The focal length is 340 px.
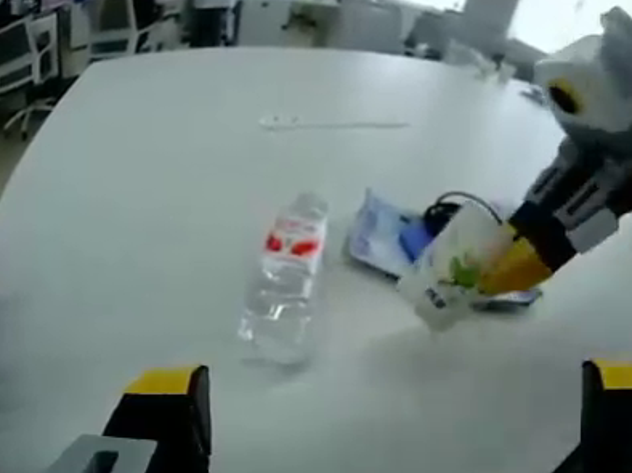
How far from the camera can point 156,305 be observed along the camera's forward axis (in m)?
0.278

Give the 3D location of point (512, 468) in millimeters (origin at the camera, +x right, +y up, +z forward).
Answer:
(143, -189, 189)

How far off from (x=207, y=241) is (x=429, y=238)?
24.2cm

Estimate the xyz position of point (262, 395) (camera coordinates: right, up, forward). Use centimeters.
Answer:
(-4.4, -11.8, 23.4)

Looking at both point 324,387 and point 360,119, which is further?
point 360,119

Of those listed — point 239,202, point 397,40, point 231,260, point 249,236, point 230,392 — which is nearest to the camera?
point 230,392

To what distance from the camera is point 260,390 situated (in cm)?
23.6

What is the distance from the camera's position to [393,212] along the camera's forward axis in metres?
0.392

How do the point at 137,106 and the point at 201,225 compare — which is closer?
the point at 201,225

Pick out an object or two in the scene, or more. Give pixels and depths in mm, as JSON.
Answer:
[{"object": "table", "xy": [158, 149], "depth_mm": 458}]

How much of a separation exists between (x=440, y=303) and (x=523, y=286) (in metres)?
0.059

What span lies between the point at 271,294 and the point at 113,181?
306 millimetres

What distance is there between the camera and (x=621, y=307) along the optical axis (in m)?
0.319

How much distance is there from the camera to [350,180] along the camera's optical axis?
1.485 ft

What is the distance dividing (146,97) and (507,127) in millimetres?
865

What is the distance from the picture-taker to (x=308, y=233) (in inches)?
11.25

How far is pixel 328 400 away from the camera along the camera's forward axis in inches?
9.30

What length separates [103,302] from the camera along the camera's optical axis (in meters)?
0.269
